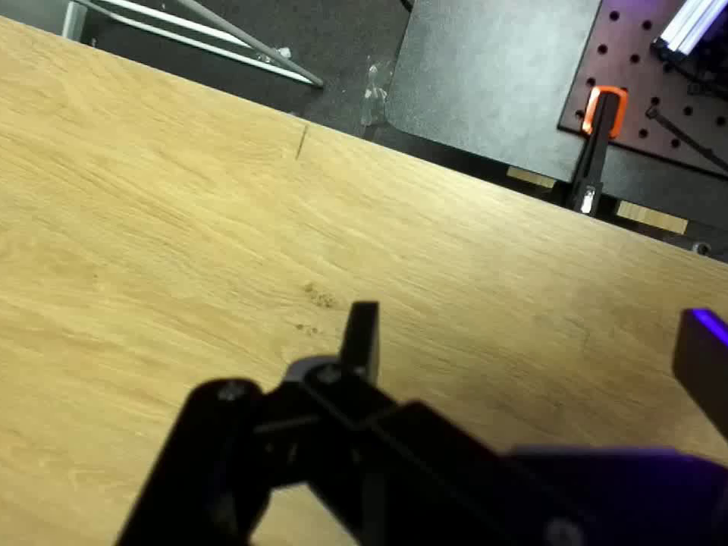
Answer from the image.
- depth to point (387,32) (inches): 48
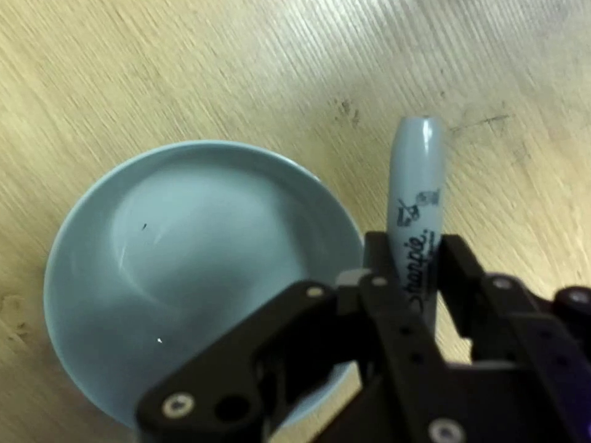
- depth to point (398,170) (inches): 6
